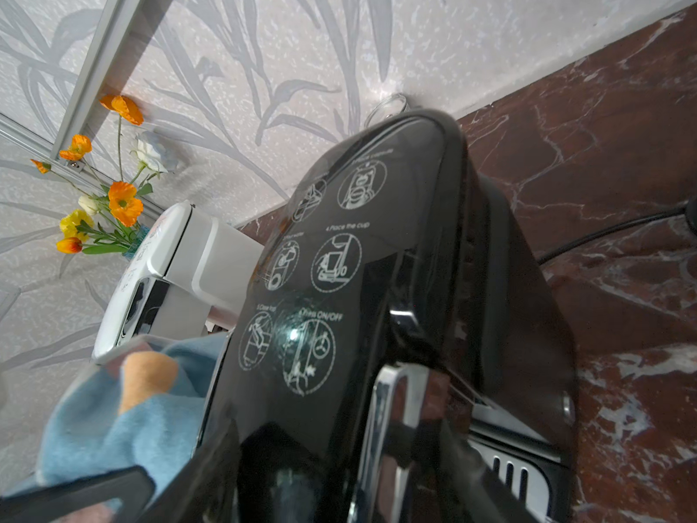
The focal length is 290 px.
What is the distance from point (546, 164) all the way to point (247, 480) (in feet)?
1.27

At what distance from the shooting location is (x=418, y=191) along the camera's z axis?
0.11 metres

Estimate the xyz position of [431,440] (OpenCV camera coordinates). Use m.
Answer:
(0.022, 0.046, 0.081)

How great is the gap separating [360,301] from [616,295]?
0.27 m

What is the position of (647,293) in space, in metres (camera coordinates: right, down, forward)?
(0.232, 0.023, 0.242)

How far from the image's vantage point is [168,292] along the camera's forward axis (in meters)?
0.30

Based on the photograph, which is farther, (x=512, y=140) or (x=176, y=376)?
(x=512, y=140)

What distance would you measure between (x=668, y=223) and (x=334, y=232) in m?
0.30

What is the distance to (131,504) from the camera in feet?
0.47

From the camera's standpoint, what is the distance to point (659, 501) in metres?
0.20

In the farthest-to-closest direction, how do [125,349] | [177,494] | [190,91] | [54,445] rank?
[190,91], [125,349], [54,445], [177,494]

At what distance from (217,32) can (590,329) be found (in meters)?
0.57

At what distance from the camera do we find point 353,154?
0.15 m

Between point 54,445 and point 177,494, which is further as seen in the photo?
point 54,445

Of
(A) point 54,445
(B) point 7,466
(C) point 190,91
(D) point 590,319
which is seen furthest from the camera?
(B) point 7,466

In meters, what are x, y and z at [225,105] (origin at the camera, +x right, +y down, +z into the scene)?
(-0.229, -0.269, 0.533)

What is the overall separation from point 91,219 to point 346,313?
83.9 centimetres

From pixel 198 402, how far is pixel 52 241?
80.7cm

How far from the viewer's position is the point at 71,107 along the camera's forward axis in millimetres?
525

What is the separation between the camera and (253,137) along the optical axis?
0.59 meters

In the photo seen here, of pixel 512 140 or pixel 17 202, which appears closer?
pixel 512 140

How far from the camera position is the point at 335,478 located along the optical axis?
7.4cm

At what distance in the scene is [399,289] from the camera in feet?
0.30
